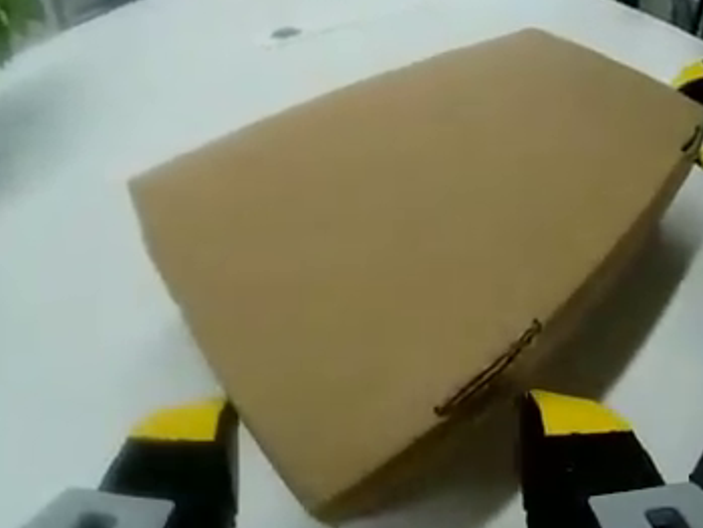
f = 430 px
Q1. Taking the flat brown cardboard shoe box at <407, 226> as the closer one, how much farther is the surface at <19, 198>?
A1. approximately 18.7 cm

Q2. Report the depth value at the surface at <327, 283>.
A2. approximately 12.0 cm

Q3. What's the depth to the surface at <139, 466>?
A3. approximately 7.9 cm

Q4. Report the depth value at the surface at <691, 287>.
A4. approximately 21.5 cm

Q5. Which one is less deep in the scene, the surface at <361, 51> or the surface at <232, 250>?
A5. the surface at <232, 250>

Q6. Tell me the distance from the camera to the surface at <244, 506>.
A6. approximately 16.6 cm

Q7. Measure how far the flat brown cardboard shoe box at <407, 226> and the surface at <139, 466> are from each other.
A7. approximately 10.1 cm

